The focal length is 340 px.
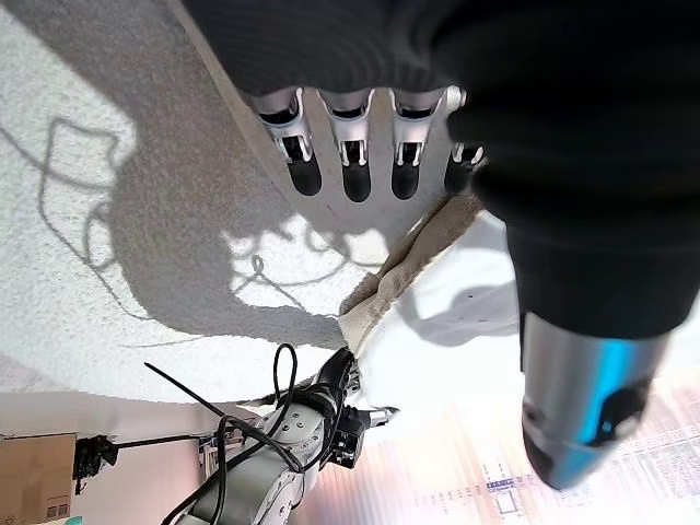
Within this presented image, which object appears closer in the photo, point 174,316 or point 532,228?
point 532,228

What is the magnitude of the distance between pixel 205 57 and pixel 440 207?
0.717ft

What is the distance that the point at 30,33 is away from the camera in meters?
0.197

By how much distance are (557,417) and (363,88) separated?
0.289 ft

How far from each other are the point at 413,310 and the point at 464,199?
0.124 metres

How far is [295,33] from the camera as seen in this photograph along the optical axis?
6.7 centimetres

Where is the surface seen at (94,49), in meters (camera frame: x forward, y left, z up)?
(0.209, 0.161, 0.143)

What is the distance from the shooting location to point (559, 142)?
0.167ft

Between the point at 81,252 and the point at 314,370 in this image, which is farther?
the point at 314,370

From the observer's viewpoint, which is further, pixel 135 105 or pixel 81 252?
pixel 81 252

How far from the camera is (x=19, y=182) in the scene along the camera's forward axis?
25.6 cm

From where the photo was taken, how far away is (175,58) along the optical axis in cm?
22.0

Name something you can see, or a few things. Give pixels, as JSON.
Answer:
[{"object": "brown cardboard box", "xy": [34, 481]}]

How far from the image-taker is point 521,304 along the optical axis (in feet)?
0.250

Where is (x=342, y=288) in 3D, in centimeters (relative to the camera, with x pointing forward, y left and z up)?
(39.0, 1.7, -0.6)

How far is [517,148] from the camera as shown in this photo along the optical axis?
5.7cm

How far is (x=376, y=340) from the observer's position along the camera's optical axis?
393mm

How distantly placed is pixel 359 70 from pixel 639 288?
0.067 meters
